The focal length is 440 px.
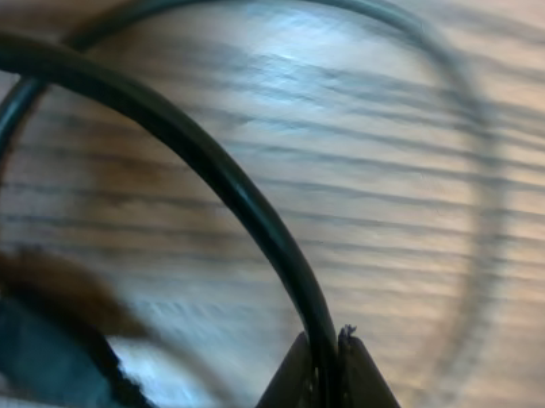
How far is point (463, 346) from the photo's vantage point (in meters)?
0.140

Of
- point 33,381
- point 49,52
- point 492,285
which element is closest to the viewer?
point 49,52

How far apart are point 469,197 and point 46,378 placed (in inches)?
4.70

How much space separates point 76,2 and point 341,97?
0.061 m

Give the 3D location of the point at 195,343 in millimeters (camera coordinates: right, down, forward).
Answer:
(-20, 37, 119)

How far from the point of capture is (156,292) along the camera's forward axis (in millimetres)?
114

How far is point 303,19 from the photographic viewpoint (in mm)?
103

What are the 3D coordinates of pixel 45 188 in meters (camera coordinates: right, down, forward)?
(-0.049, -0.003, 0.103)

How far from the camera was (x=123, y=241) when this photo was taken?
0.109m

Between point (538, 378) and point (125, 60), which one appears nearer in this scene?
point (125, 60)

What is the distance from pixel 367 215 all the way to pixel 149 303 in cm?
6.1

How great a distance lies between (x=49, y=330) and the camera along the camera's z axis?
0.105 meters

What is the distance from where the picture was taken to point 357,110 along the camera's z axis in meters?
0.112

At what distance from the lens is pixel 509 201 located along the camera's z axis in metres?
0.129

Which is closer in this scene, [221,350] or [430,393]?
[221,350]

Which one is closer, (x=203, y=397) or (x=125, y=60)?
(x=125, y=60)

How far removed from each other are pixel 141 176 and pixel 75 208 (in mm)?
16

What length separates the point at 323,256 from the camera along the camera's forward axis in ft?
0.395

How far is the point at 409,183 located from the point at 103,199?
78mm

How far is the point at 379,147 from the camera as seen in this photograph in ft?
0.379

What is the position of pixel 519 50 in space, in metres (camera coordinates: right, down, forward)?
(0.071, -0.044, 0.116)

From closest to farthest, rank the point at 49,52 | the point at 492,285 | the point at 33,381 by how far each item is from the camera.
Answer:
the point at 49,52
the point at 33,381
the point at 492,285

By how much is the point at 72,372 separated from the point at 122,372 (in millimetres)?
12
